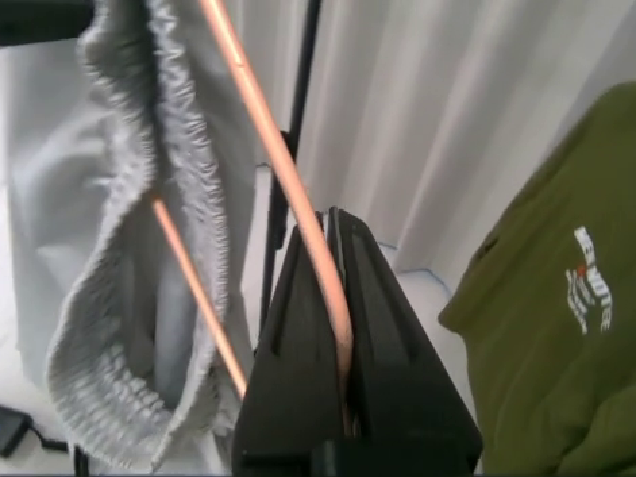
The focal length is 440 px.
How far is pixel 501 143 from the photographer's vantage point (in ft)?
3.883

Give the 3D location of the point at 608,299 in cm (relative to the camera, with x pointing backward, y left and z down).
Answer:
(-51.6, -33.1, 6.9)

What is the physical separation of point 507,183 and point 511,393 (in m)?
0.718

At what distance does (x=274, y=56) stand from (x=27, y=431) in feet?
4.295

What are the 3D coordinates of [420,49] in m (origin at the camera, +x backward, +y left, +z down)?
(-1.165, -0.269, -0.499)

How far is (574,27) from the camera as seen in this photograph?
934 mm

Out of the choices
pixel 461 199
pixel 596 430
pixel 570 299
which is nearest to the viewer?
pixel 596 430

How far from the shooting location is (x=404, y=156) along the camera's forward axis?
138.6 cm

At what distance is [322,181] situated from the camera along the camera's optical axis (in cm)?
160.8

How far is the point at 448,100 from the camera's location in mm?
1204

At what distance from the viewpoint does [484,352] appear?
0.765 metres

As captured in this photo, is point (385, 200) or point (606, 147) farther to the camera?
point (385, 200)

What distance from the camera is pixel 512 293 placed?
70.9cm

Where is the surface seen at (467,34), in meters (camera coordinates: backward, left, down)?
(-1.074, -0.361, -0.494)

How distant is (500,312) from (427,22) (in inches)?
30.26

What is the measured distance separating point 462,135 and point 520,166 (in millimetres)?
169

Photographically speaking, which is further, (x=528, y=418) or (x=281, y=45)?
(x=281, y=45)

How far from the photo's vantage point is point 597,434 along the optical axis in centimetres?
46.8

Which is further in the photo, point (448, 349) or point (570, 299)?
point (448, 349)

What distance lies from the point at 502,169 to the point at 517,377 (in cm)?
71.4

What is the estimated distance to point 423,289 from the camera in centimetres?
152.6

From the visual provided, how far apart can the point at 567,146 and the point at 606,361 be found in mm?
286

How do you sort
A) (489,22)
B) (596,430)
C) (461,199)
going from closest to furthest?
(596,430) < (489,22) < (461,199)
